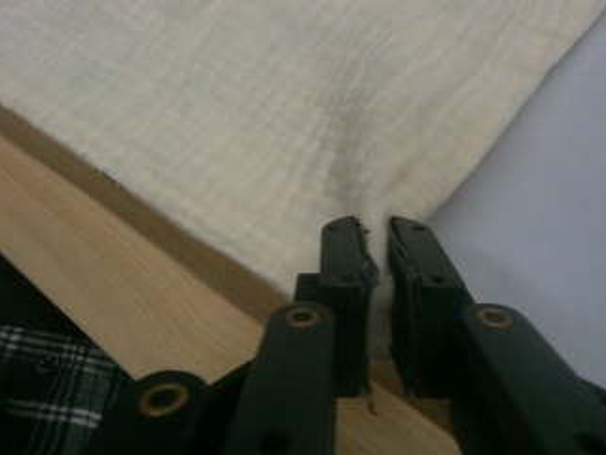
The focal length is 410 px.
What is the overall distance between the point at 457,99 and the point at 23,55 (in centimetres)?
20.3

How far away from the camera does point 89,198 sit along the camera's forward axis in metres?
0.17

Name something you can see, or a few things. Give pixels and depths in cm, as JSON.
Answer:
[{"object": "cloth", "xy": [317, 122], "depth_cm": 16.7}]

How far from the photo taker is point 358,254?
89mm

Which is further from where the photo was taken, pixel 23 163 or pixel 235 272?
pixel 23 163

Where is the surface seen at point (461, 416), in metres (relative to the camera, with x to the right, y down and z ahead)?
(0.028, 0.034, 0.071)

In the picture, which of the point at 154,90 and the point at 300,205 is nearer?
the point at 300,205

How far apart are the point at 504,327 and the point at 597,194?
0.331 feet

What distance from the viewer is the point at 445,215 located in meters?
0.14

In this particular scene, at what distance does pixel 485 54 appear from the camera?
16.1 centimetres

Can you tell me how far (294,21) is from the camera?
0.617 ft

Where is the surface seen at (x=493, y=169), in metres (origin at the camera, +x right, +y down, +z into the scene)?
(0.070, -0.021, 0.145)

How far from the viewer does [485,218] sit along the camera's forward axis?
0.14m

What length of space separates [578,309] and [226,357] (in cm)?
11.7

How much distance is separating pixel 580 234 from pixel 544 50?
0.08 meters

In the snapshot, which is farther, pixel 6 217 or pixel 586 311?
pixel 6 217

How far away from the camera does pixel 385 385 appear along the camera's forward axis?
0.12 metres

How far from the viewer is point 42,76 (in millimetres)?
200
